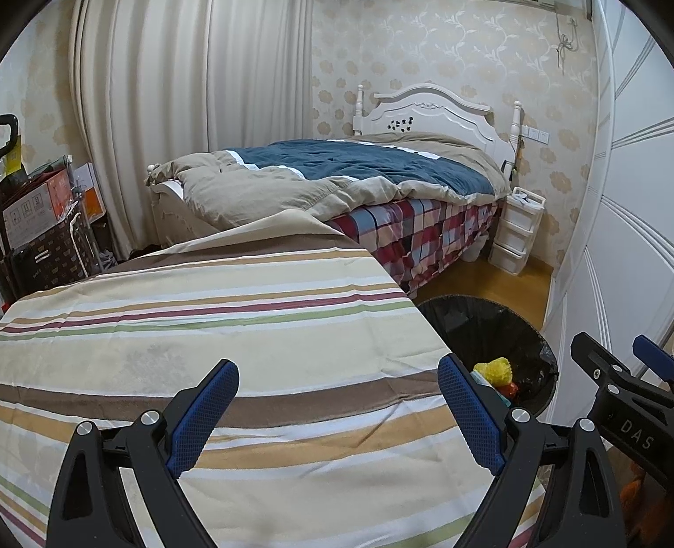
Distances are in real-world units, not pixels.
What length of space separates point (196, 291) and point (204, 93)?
1.882 metres

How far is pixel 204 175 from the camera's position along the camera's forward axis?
0.725m

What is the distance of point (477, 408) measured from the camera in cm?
7.4

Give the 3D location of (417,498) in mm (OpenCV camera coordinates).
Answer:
(56, 152, 130)

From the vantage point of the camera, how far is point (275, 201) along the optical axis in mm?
509

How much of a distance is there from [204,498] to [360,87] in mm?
2926

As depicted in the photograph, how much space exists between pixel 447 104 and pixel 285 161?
5.372ft

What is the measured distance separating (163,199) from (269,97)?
133.1cm

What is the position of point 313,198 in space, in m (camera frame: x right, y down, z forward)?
(-0.046, -0.152, 0.532)

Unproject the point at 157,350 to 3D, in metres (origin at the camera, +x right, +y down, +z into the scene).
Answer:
(-0.188, 0.077, 0.229)

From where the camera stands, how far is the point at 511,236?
5.168 feet

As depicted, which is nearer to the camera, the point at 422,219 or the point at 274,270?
the point at 274,270

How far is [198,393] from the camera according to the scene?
8.0cm

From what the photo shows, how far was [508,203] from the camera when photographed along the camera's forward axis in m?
1.511

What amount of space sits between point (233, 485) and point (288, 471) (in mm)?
42

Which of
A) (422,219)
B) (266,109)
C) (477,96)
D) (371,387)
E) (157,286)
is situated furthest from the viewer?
(266,109)

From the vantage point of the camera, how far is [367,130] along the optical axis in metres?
2.400

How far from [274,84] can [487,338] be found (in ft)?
7.856

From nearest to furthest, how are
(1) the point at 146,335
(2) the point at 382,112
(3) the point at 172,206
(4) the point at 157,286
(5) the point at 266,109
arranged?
1. (1) the point at 146,335
2. (4) the point at 157,286
3. (3) the point at 172,206
4. (5) the point at 266,109
5. (2) the point at 382,112

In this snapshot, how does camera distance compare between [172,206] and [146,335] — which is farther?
[172,206]

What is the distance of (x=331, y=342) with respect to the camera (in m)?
0.258

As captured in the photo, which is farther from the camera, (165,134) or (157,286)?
(165,134)

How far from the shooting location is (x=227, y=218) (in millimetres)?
531
